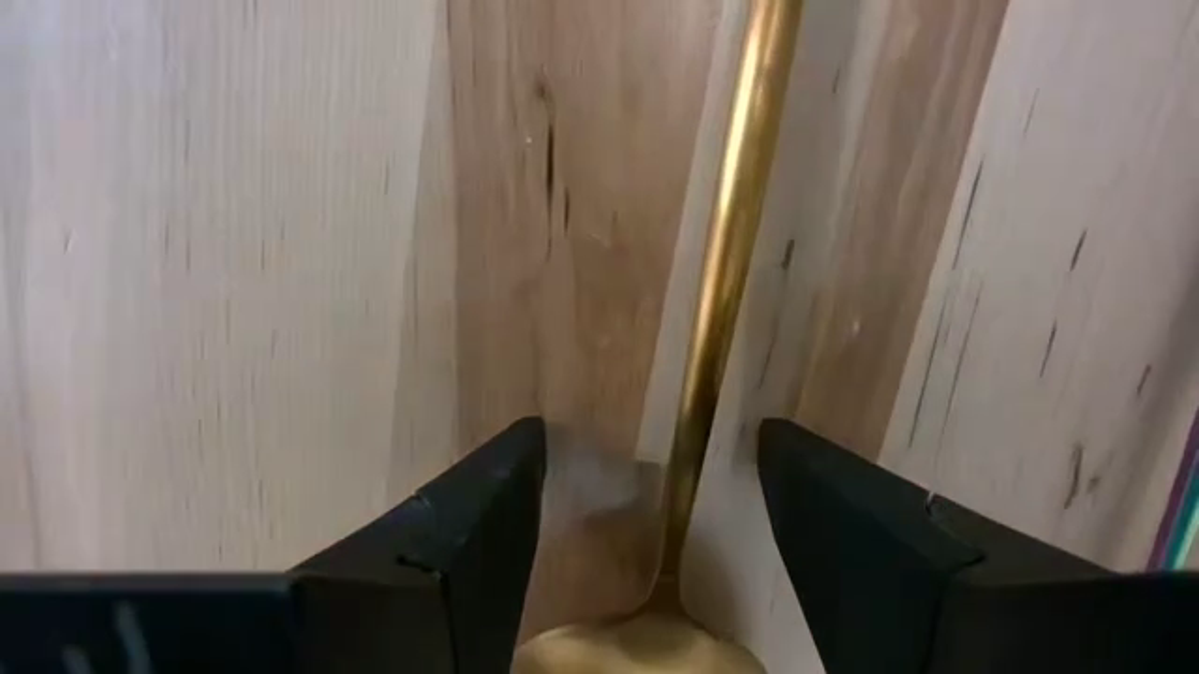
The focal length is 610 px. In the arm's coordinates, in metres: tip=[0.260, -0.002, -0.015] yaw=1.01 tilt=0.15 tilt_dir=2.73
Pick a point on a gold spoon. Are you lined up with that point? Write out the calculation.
Gold spoon: at (722, 298)
Spot straight below the gripper: (659, 447)
Error right in the picture ≈ 0.010 m
Error up in the picture ≈ 0.027 m
Picture right, in the arm's axes = (cos(yaw), sin(yaw)) = (cos(1.01), sin(1.01)) = (0.532, 0.847)
Picture up, in the arm's axes = (-sin(yaw), cos(yaw)) = (-0.847, 0.532)
Move = error right × picture right + error up × picture up = 0.010 × (0.532, 0.847) + 0.027 × (-0.847, 0.532) = (-0.018, 0.023) m
New position = tip + move = (0.260, -0.002) + (-0.018, 0.023) = (0.242, 0.021) m
Length of the move = √((-0.018)² + 0.023²) = 0.029 m
Lined up (within 0.02 m)? 0.029 ≥ 0.02, so no
